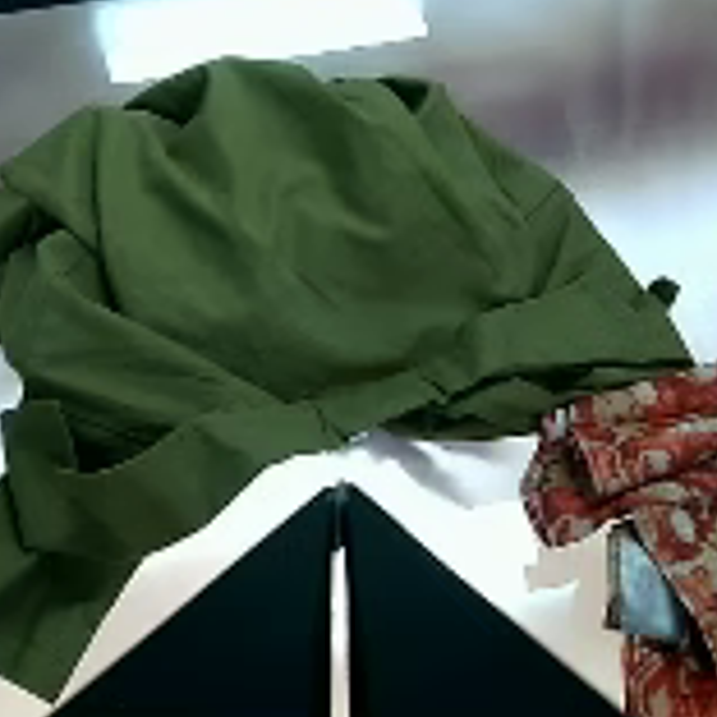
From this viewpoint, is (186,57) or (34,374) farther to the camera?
(186,57)

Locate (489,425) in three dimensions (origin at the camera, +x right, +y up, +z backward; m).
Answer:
(0.079, -0.040, -0.672)

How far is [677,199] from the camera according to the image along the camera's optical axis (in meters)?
0.772

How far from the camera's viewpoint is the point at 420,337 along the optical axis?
661 millimetres

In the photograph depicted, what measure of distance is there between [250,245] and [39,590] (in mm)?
221

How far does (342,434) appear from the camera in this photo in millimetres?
645

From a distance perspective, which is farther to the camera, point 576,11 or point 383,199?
point 576,11

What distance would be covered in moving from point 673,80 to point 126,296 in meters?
0.463

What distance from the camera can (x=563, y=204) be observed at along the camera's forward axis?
0.749 metres

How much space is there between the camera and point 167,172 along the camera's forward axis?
0.628 metres

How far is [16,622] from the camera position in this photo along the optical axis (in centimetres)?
57.8

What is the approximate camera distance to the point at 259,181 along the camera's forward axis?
0.642 metres

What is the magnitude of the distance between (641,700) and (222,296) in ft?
1.047

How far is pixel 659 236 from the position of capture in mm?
755

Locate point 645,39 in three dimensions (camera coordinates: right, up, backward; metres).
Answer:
(0.219, 0.244, -0.853)

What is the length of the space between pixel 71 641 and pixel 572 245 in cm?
40.3

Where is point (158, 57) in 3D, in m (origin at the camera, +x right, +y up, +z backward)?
(-0.147, 0.223, -0.809)

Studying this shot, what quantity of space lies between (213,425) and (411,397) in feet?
0.455

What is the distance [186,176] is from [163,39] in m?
0.230

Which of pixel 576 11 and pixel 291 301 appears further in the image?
pixel 576 11

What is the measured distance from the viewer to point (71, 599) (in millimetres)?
590
